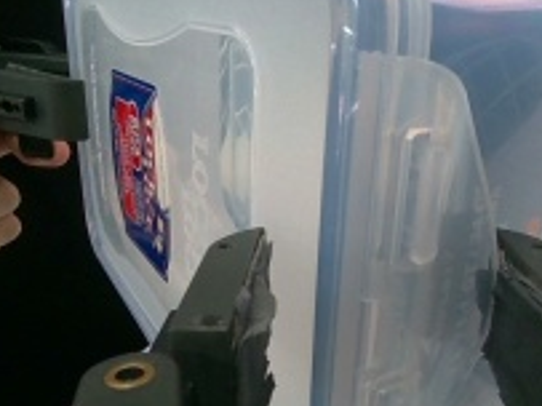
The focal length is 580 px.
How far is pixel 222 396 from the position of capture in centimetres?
7.1

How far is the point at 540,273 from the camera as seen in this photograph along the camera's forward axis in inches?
3.25

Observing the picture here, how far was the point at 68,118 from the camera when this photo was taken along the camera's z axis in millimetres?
228

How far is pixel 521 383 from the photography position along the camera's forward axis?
81 mm

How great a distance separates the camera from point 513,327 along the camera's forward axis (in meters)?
0.086

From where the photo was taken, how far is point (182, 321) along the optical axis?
0.237 feet

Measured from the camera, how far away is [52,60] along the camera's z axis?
0.928ft

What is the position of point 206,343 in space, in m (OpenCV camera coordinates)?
(-0.008, 0.017, 0.070)

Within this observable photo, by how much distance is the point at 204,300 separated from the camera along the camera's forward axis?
77 mm

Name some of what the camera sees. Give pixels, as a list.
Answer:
- container [297,190]
